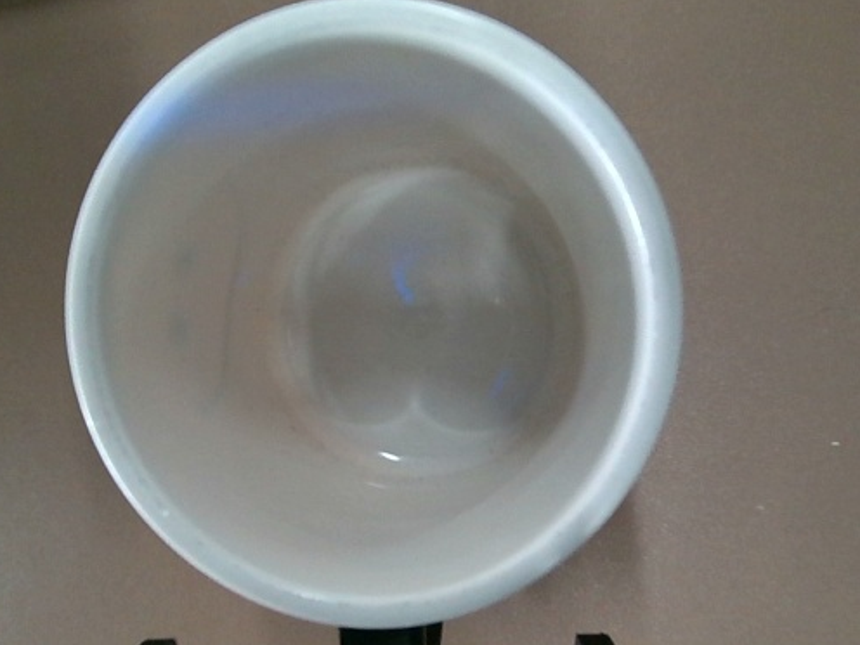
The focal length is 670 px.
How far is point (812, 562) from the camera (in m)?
0.181
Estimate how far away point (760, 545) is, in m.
0.182
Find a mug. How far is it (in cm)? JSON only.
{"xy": [375, 290], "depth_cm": 18.6}
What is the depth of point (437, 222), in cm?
18.2
